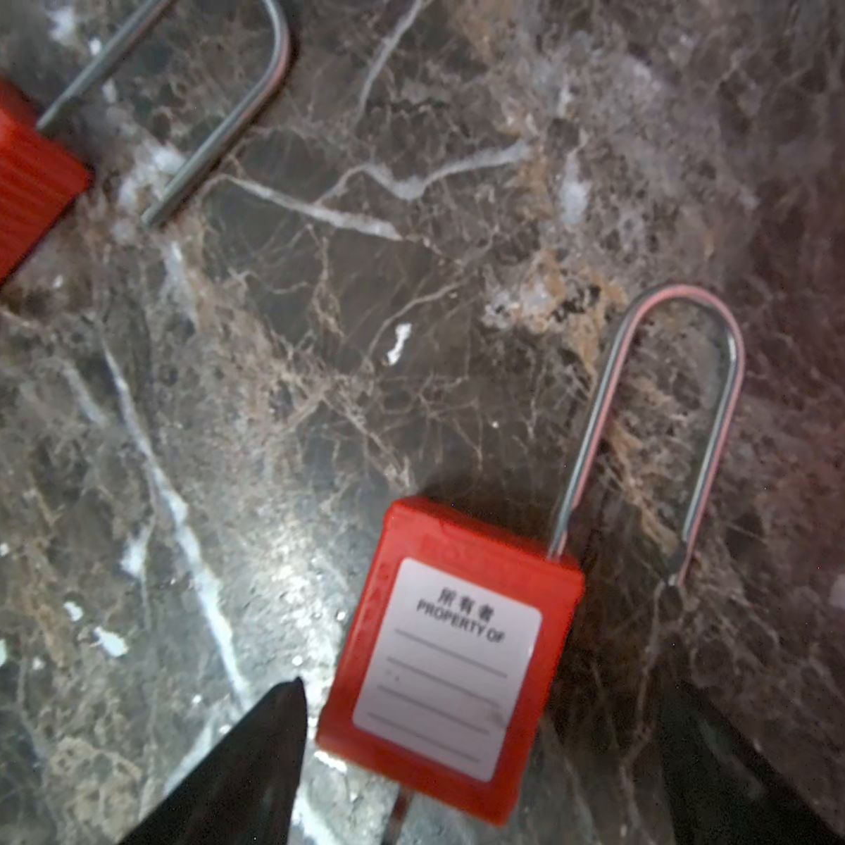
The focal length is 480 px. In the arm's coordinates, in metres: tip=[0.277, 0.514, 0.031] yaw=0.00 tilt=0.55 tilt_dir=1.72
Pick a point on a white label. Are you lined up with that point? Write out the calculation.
White label: pixel (458, 635)
Where the gripper would land: (472, 707)
Error right in the image: about -0.002 m
Error up in the image: about 0.015 m
Image right, in the arm's axes = (cos(yaw), sin(yaw)) = (cos(0.00), sin(0.00)) = (1.000, 0.000)
Image up, in the arm's axes = (-sin(yaw), cos(yaw)) = (0.000, 1.000)
Move = error right * image right + error up * image up = -0.002 * (1.000, 0.000) + 0.015 * (0.000, 1.000) = (-0.002, 0.015) m
New position = tip + move = (0.277, 0.514) + (-0.002, 0.015) = (0.275, 0.529) m
Length of the move = sqrt((-0.002)^2 + 0.015^2) = 0.015 m
Lined up (within 0.02 m)? 0.015 < 0.02, so yes
